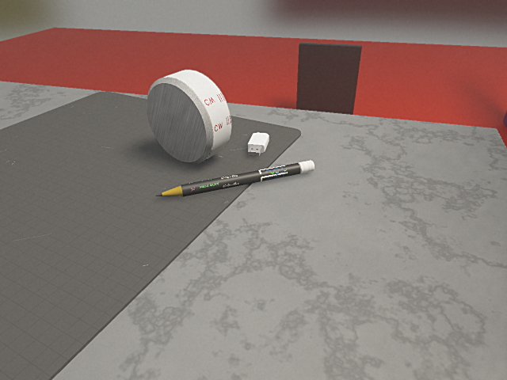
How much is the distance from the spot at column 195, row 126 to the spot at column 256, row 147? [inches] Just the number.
3.0
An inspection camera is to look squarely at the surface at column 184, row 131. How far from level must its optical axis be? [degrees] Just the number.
0
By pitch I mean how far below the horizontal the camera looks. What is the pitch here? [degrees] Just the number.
33
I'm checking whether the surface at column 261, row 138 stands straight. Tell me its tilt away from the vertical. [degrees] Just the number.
89
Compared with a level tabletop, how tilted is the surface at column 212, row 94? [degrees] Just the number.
48
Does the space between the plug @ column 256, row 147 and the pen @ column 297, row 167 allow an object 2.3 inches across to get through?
No
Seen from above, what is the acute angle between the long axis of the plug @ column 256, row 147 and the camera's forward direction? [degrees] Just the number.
13
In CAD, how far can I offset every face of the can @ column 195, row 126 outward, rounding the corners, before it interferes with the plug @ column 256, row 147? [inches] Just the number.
0.9
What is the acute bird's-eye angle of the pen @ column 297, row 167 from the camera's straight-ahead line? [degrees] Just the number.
72
